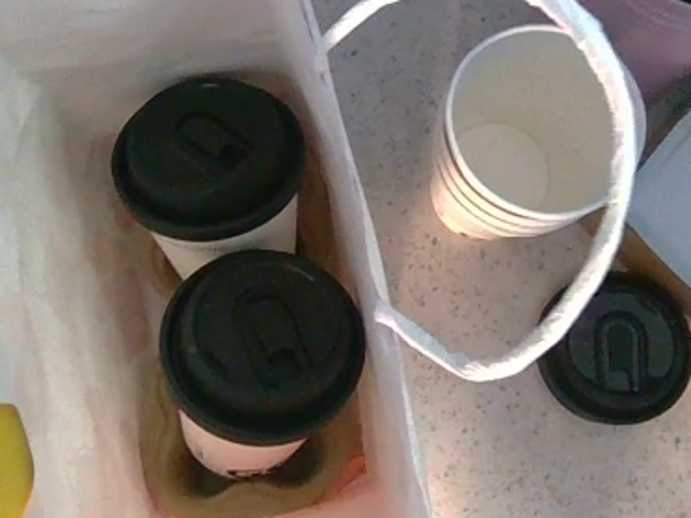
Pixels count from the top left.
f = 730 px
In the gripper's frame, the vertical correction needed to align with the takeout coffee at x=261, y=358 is 0.130 meters down.
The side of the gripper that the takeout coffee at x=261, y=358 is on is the left.
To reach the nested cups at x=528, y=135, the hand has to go right.
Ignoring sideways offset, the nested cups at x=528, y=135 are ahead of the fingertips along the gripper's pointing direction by 0.316 meters.
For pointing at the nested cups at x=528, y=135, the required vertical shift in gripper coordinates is down.
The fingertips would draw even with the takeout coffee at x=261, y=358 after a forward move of 0.166 meters.
